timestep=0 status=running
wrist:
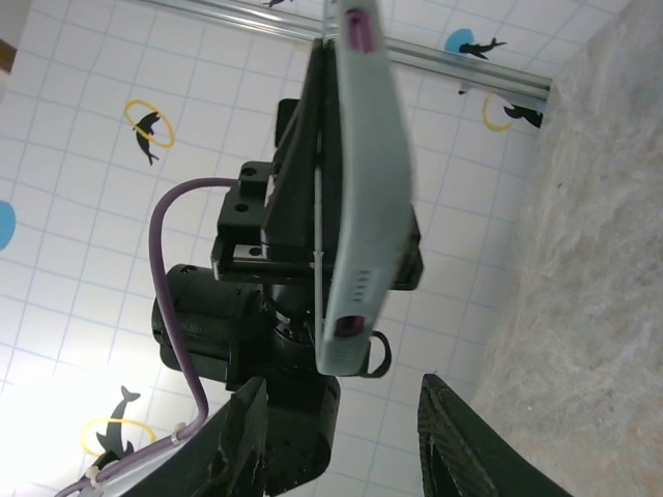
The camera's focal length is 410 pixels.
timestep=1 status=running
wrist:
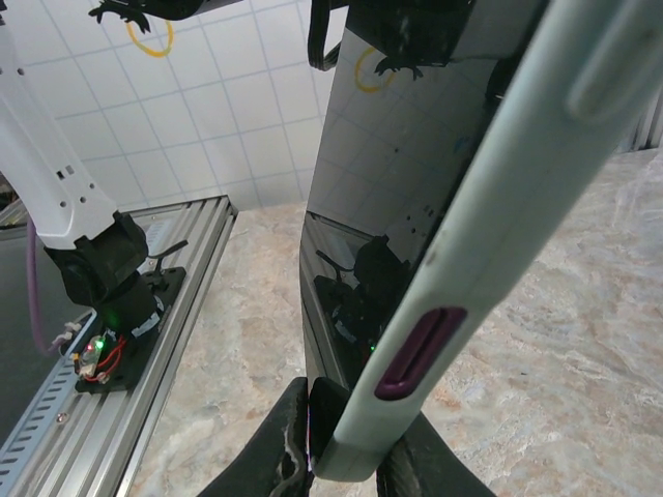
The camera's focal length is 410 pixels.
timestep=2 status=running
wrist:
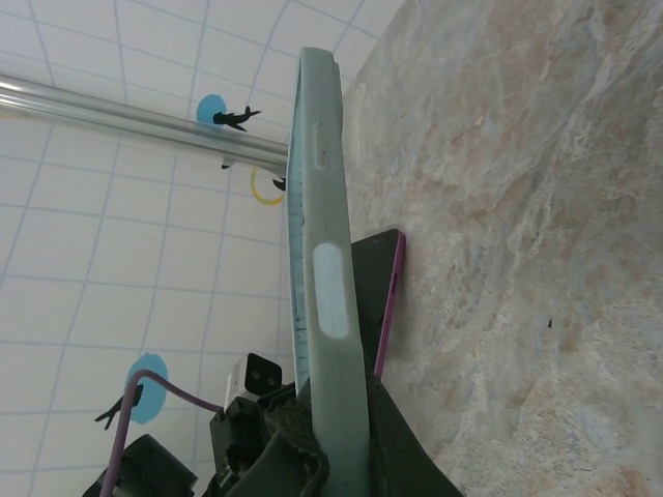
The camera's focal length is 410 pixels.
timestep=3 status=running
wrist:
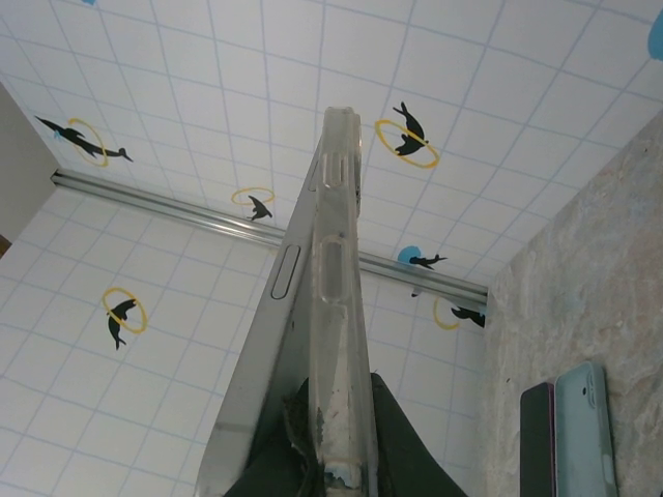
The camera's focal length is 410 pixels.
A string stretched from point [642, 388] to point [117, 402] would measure 74 cm.
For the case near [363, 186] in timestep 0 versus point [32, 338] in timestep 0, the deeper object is point [32, 338] in timestep 0.
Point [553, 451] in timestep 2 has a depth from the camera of 19 cm.
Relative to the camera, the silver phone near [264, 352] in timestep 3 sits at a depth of 9 cm.
